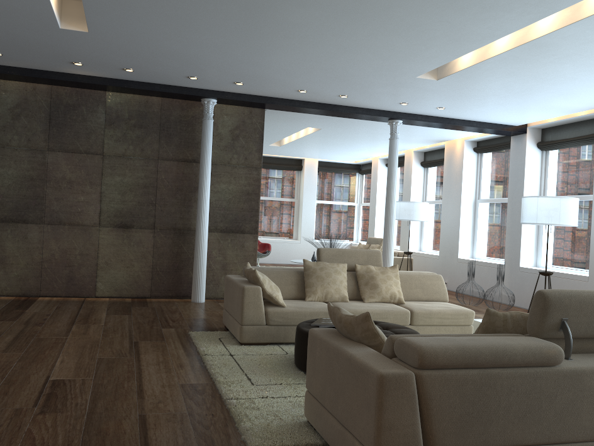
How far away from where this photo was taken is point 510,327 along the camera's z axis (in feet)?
10.1

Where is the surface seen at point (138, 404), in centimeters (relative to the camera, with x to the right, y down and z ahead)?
(-102, 117, 357)

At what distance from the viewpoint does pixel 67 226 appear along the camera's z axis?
25.1ft

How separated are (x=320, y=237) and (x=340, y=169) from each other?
81.2 inches

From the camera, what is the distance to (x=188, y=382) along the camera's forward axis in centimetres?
412

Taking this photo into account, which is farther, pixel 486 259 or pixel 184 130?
pixel 486 259

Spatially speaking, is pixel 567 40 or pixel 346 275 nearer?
pixel 567 40

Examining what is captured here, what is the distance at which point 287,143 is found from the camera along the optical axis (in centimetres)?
1279

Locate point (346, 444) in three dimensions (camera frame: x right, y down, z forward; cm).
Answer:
(24, 109, 275)

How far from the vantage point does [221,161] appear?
326 inches

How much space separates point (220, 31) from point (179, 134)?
9.80 feet

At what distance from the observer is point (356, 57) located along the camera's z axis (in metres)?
5.92

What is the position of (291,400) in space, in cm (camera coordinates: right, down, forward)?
(-4, 120, 378)

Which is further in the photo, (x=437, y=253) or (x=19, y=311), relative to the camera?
(x=437, y=253)

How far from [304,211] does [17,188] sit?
363 inches

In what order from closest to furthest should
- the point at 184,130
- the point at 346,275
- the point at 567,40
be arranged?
the point at 567,40, the point at 346,275, the point at 184,130

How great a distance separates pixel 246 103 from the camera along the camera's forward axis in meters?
8.09

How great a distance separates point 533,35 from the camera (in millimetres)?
5120

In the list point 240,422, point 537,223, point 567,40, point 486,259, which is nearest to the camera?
point 240,422

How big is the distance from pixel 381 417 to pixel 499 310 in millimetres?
7021

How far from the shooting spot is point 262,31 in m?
5.25

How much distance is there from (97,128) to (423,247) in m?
7.99

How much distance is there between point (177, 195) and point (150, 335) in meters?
2.93
